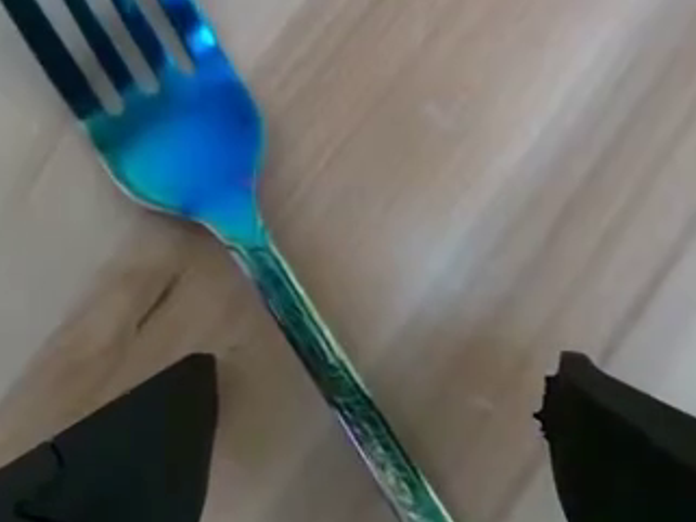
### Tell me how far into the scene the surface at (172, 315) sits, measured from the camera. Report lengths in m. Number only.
0.108

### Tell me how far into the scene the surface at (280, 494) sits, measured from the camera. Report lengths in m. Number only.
0.111

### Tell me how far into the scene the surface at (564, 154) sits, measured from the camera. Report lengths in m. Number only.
0.120

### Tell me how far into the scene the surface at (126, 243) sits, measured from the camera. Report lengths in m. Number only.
0.107

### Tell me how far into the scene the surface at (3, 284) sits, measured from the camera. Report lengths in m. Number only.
0.103

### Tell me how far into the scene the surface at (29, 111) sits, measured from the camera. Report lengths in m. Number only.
0.104

